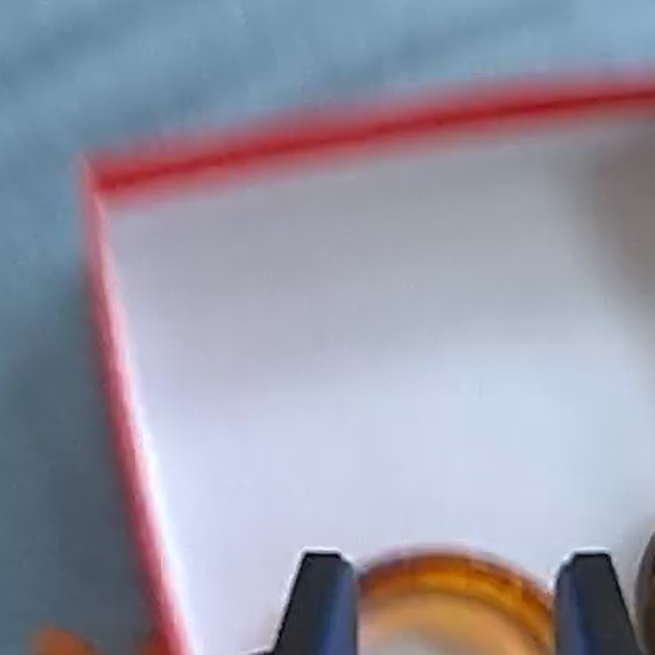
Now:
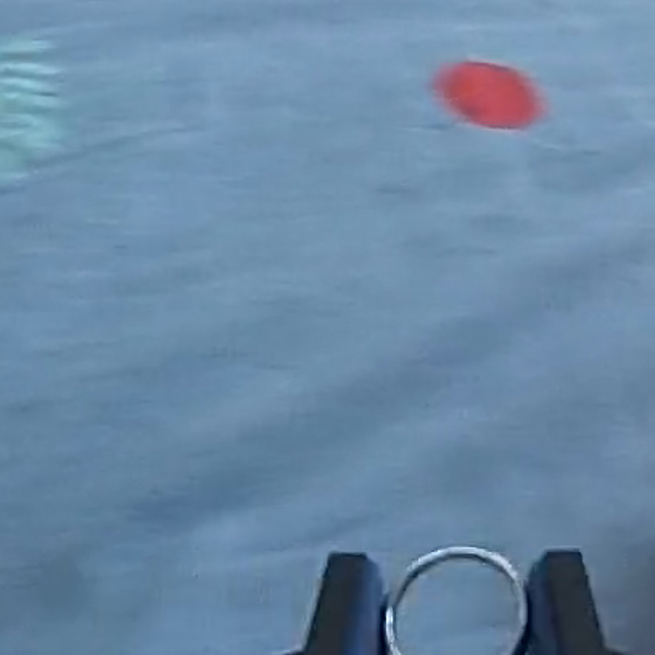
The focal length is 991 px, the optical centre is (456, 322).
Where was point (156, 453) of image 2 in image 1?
out of view
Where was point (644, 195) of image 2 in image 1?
out of view
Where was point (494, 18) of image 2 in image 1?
out of view
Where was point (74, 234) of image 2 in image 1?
out of view
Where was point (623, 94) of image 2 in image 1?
out of view
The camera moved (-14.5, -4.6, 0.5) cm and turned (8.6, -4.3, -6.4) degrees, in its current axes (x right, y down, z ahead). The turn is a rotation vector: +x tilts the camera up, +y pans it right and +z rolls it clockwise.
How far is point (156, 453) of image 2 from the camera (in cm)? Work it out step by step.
In image 1: out of view, so can't triangulate
Depth by eye: about 25.9 cm
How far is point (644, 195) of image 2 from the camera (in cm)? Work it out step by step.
In image 1: out of view, so can't triangulate
Depth by eye: about 37.3 cm
